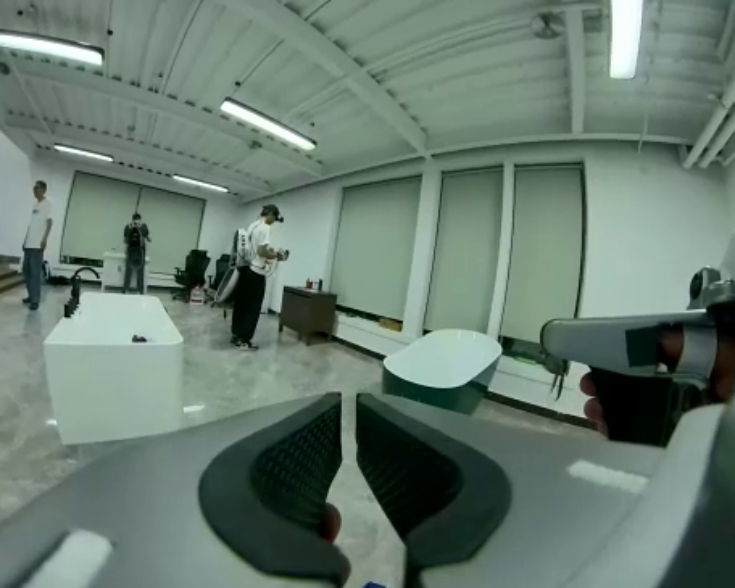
What's the range from the camera to pixel [260, 190]? Say it as you would aloud. Four hundred seventy-seven centimetres
What's the range from the camera to pixel [300, 384]? Say it as you would aloud. Two hundred twelve centimetres
What's the range from the camera to pixel [310, 158]? Say it as you would aloud. Three hundred fifty-one centimetres
What's the range from the camera to pixel [203, 174]? Say it as you would aloud. Three hundred eighty-nine centimetres
What's the range from the camera to pixel [278, 319]? Say it as you would aloud. Four hundred forty-eight centimetres
What's the range from the camera to pixel [158, 355]? Say it as you would aloud. One hundred centimetres
